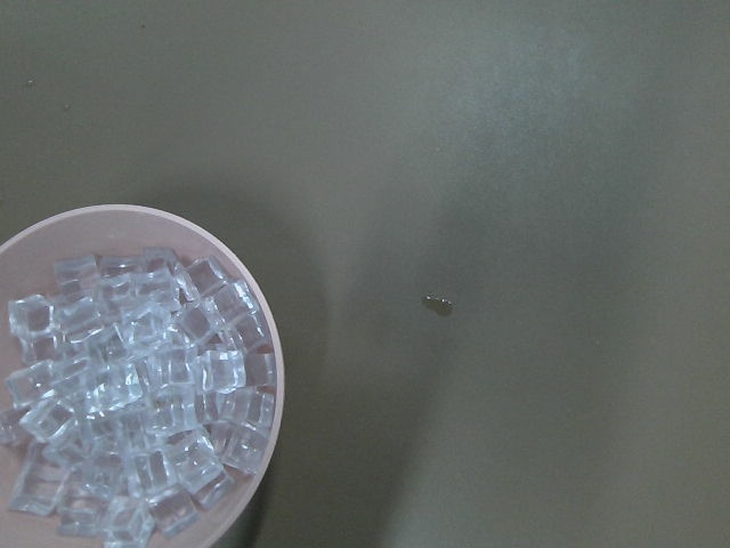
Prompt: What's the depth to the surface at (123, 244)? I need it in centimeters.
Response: 33.3 cm

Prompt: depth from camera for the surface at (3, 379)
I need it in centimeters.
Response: 32.2 cm

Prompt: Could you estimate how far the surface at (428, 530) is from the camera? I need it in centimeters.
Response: 34.1 cm

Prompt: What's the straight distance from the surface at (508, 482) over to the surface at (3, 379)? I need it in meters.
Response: 0.322 m

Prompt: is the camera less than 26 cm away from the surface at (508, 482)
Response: No

